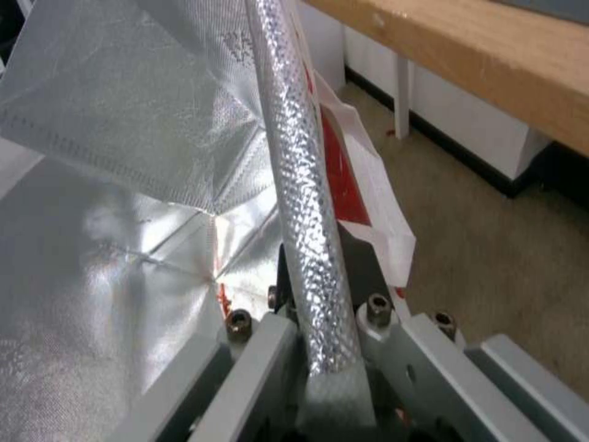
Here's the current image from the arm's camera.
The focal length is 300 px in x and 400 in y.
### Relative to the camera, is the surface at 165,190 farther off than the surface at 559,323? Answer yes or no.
no

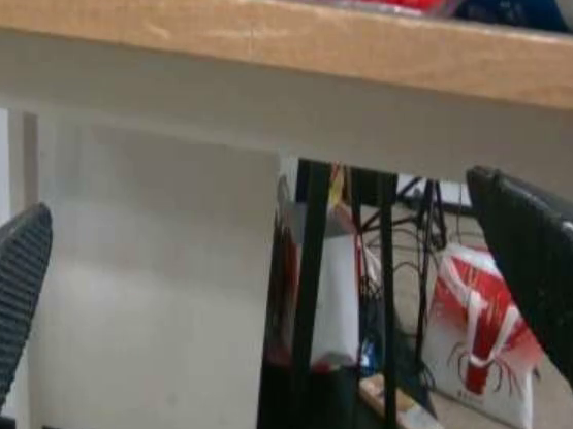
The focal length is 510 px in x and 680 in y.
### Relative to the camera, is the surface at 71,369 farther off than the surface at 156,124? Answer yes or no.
yes

